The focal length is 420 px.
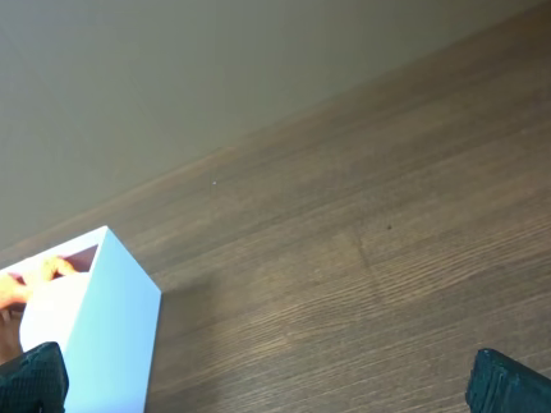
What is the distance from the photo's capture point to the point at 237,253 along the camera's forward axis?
40.7 centimetres

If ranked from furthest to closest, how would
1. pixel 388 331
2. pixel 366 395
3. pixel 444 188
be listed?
1. pixel 444 188
2. pixel 388 331
3. pixel 366 395

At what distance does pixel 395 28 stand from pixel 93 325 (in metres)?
0.523

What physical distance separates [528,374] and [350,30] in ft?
1.834

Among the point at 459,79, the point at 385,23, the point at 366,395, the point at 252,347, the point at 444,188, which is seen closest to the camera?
the point at 366,395

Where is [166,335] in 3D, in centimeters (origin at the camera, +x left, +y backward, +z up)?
(9.4, -35.6, -11.2)

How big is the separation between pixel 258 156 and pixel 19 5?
334 mm

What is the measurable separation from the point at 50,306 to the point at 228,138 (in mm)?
355

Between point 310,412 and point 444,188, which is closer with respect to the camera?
point 310,412

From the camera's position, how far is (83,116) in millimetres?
571

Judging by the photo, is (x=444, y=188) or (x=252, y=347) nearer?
(x=252, y=347)

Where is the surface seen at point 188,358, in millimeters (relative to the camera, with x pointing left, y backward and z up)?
(69, -326, -121)

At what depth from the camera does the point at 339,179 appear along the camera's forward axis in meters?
0.437

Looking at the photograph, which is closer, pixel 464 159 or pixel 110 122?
pixel 464 159

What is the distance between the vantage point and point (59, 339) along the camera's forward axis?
318mm

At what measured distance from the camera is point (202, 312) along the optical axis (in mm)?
362

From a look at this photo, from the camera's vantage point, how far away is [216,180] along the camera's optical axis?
54.3 centimetres

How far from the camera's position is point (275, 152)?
540 mm

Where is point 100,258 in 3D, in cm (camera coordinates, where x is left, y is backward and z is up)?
(13.8, -32.5, -4.1)

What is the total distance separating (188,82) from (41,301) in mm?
343

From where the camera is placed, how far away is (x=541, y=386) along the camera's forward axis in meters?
0.073

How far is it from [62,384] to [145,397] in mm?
251

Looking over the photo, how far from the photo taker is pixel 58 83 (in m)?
0.542
